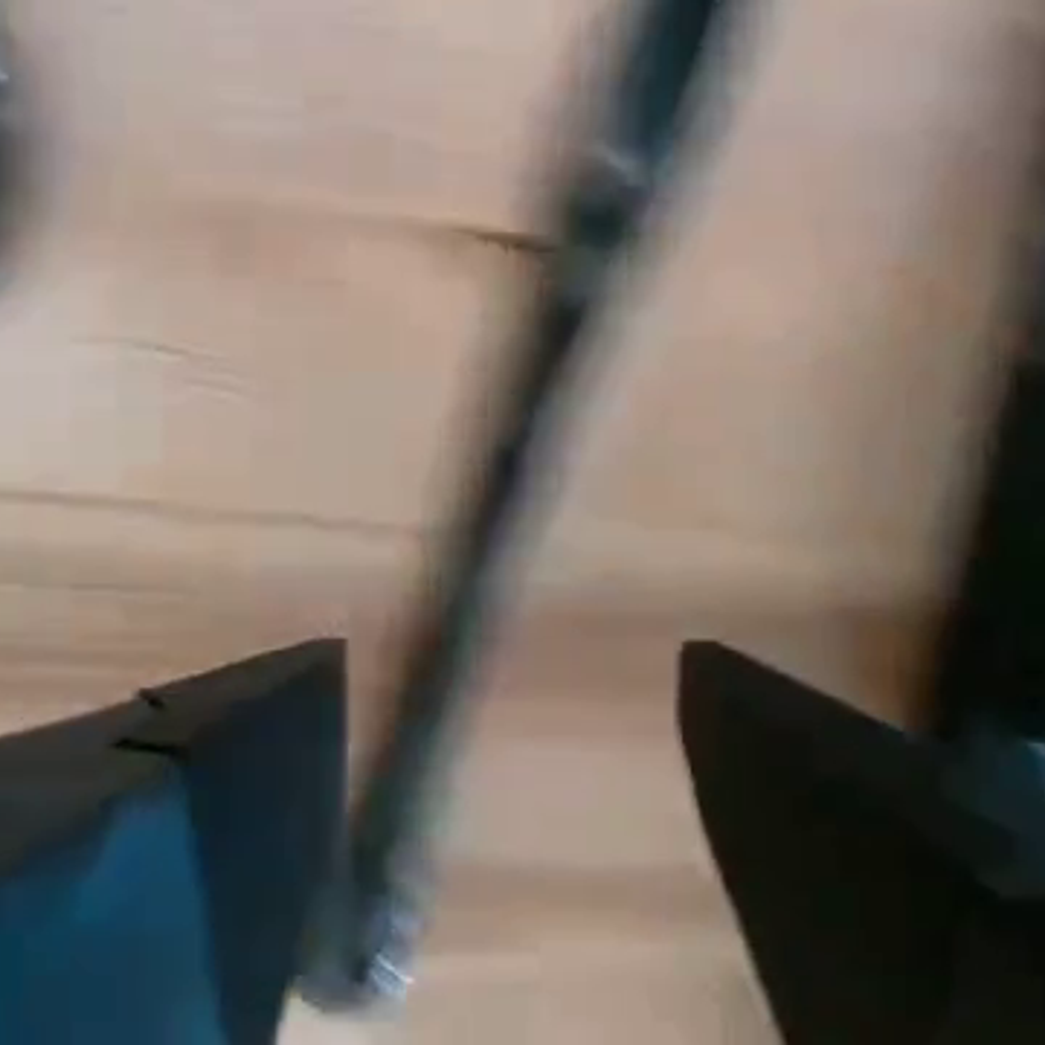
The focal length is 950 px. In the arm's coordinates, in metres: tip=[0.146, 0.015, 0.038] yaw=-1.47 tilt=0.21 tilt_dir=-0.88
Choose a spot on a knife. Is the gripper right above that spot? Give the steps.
Knife: pixel (500, 538)
Where the gripper would land: (440, 555)
Error right in the image ~ 0.010 m
Error up in the image ~ 0.002 m
Image right, in the arm's axes = (cos(yaw), sin(yaw)) = (cos(-1.47), sin(-1.47)) = (0.101, -0.995)
Image up, in the arm's axes = (-sin(yaw), cos(yaw)) = (0.995, 0.101)
Move = error right * image right + error up * image up = 0.010 * (0.101, -0.995) + 0.002 * (0.995, 0.101) = (0.003, -0.010) m
New position = tip + move = (0.146, 0.015) + (0.003, -0.010) = (0.149, 0.005) m
Distance to move = sqrt(0.003**2 + (-0.010)**2) = 0.010 m
Lined up (within 0.02 m)? 0.010 < 0.02, so yes
